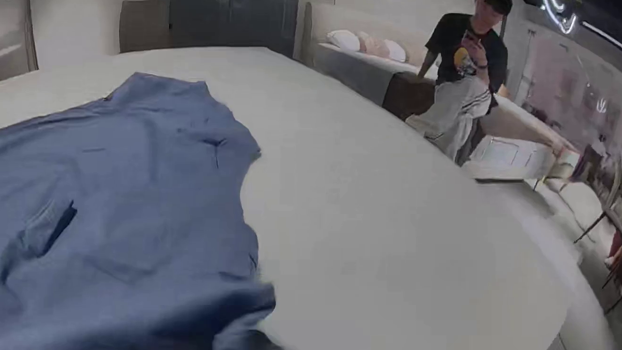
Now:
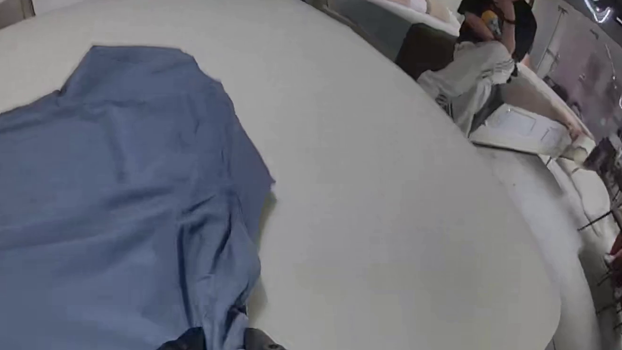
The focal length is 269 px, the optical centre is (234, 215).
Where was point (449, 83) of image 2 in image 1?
[433, 123]
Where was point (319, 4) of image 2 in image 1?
[305, 62]
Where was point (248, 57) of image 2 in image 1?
[253, 104]
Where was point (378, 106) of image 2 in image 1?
[372, 139]
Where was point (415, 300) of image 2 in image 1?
[435, 288]
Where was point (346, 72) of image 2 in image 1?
[340, 115]
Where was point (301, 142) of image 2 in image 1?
[311, 168]
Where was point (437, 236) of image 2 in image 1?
[443, 237]
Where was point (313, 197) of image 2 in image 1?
[329, 209]
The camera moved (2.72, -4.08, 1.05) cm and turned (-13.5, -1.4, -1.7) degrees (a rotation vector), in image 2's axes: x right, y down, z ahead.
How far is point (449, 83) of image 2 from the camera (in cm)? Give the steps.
In image 1: (433, 123)
Lens distortion: too large to triangulate
Depth by eye ≈ 77.4 cm
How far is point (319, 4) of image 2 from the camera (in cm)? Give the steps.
In image 1: (305, 62)
Lens distortion: too large to triangulate
Depth by eye ≈ 209.7 cm
